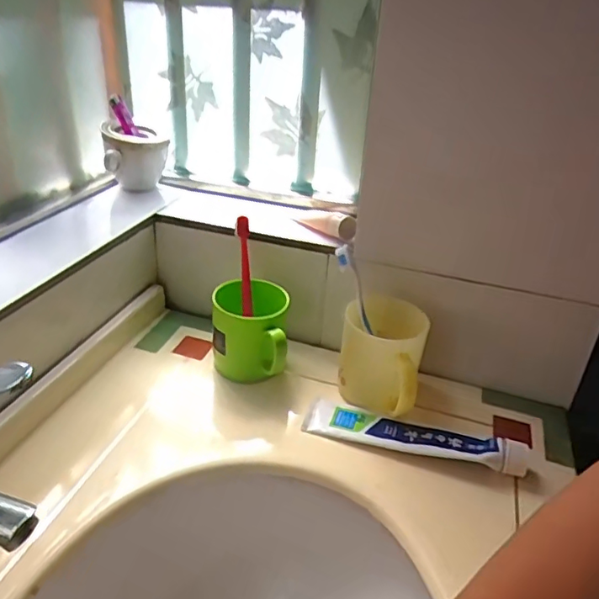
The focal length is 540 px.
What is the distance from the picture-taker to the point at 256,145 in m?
0.729

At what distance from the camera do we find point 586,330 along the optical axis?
0.583 metres

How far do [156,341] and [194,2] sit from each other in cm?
40.9

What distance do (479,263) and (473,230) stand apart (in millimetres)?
44

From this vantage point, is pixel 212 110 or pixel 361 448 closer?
pixel 361 448

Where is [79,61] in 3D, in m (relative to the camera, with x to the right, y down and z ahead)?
(-0.264, -0.285, 0.654)

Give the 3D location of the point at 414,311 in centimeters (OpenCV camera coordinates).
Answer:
(12.6, 1.3, 59.9)

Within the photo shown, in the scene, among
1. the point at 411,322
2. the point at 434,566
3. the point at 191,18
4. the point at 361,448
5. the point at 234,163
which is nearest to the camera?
the point at 434,566

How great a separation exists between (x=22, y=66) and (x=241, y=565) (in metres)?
0.577

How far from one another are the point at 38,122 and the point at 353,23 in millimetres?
376

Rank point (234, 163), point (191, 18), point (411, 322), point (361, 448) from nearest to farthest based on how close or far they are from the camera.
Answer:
point (361, 448) → point (411, 322) → point (191, 18) → point (234, 163)

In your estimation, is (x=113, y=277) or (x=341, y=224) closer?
(x=341, y=224)

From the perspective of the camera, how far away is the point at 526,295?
1.922ft

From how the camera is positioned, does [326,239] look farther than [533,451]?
Yes

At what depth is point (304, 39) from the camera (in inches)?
24.99

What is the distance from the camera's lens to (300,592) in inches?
21.36

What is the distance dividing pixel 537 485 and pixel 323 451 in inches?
8.12

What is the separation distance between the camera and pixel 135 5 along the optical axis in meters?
0.679

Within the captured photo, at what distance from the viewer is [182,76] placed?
70.6 cm

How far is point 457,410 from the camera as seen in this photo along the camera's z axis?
608 mm

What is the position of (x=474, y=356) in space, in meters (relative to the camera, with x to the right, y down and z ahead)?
(0.206, 0.067, 0.638)

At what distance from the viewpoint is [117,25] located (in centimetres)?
69.5

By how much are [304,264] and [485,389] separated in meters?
0.261
